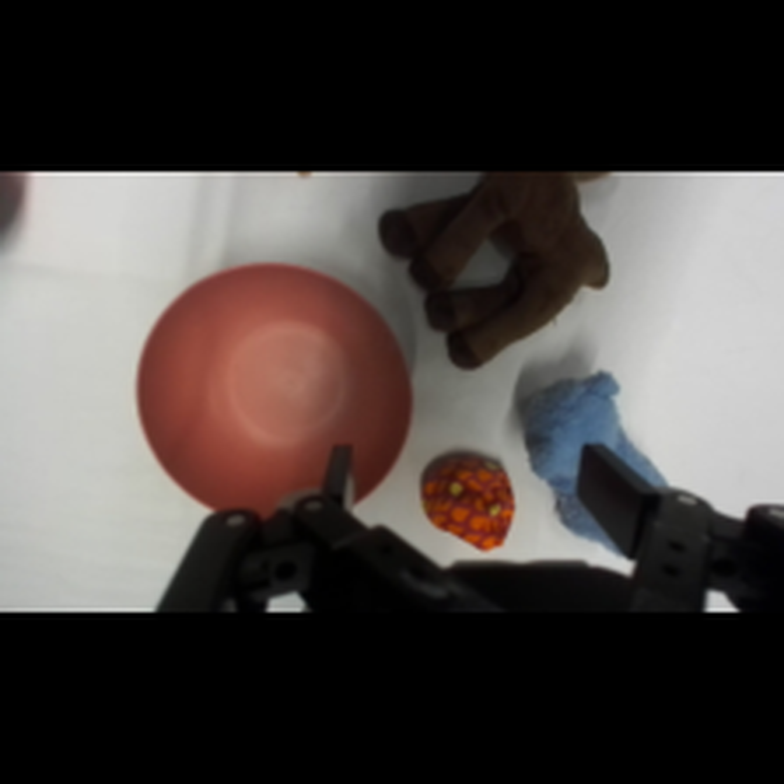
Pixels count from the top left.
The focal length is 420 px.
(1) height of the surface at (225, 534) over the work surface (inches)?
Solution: Approx. 10in
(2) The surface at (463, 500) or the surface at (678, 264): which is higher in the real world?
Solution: The surface at (463, 500)
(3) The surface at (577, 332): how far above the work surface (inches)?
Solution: Approx. 0in
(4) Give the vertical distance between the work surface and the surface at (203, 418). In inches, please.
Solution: Approx. 1in
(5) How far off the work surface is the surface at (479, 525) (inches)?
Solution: Approx. 2in
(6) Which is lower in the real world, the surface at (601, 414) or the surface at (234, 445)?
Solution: The surface at (234, 445)
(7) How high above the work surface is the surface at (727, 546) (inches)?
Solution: Approx. 10in
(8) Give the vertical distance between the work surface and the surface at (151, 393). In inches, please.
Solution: Approx. 2in
